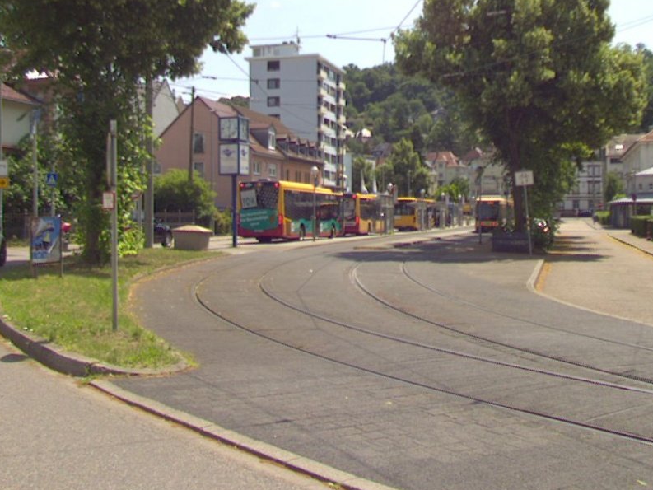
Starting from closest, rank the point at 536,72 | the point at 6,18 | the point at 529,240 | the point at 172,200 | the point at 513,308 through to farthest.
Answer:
the point at 513,308
the point at 6,18
the point at 536,72
the point at 529,240
the point at 172,200

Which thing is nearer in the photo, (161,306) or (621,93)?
(161,306)

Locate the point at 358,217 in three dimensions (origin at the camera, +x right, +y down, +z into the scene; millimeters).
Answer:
(2231, -1858, 57132)

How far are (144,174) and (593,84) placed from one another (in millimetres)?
17212

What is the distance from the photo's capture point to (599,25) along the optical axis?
31450 millimetres

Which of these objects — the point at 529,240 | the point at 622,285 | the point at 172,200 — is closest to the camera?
the point at 622,285

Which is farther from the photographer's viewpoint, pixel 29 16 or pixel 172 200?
pixel 172 200

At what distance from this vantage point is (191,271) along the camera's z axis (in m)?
22.2

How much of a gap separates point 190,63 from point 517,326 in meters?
16.8

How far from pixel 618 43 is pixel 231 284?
22137 millimetres

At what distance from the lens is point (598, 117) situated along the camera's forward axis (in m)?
35.9

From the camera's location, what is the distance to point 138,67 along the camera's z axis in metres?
24.8

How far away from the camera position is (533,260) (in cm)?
2625

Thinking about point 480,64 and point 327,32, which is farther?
point 480,64

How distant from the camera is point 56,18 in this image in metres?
19.2

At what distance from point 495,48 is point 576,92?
11.6 feet

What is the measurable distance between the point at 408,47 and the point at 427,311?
2424 cm

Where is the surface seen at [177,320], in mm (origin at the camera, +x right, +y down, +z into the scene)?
(-2100, 1030, 11674)

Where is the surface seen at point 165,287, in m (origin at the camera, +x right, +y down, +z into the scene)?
(-3.33, 0.83, 17.13)

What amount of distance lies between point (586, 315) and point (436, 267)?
11592mm

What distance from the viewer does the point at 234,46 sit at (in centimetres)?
2523

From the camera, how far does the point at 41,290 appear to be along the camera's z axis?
13589 mm

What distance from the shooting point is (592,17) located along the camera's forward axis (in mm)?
30490
